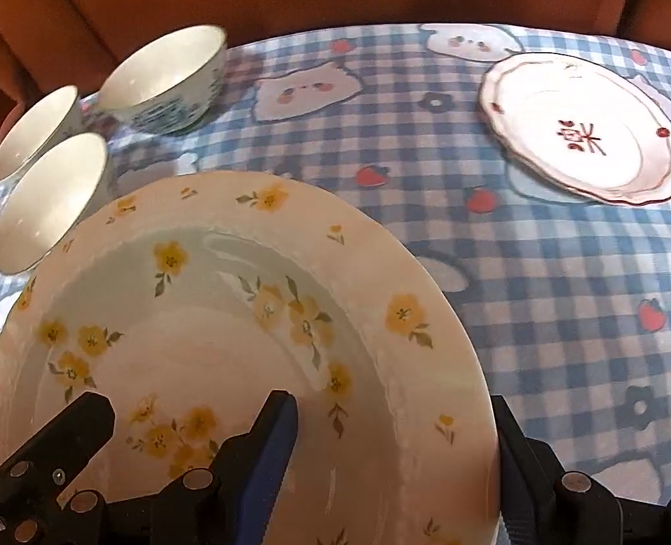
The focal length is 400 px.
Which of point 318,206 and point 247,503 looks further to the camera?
point 318,206

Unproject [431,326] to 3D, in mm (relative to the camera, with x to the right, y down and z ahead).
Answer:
(25, 14, 102)

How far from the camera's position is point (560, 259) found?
0.230 meters

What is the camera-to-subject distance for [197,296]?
0.468 feet

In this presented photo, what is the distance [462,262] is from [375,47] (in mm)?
260

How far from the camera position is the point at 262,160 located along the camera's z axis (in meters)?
0.304

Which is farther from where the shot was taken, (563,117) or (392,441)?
(563,117)

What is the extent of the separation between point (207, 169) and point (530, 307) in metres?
0.263

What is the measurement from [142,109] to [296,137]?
12.9 cm

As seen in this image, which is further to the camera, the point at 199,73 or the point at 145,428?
the point at 199,73

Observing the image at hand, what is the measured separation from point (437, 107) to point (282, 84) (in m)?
0.147

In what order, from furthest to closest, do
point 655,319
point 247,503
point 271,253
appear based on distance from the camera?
point 655,319 > point 271,253 > point 247,503

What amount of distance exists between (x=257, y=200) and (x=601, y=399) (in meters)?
0.209

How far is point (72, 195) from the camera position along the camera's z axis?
0.916ft

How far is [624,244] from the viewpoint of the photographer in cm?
22.5

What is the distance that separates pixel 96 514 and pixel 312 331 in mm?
82

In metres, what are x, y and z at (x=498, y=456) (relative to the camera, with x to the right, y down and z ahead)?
(0.038, 0.044, 0.083)

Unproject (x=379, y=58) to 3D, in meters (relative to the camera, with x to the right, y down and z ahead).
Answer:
(0.037, -0.211, 0.353)

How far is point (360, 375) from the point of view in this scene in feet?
0.353

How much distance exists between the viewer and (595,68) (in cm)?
27.3

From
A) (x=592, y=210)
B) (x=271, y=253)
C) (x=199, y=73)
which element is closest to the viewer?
(x=271, y=253)

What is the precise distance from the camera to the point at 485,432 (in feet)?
0.282

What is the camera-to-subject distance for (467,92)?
0.314m
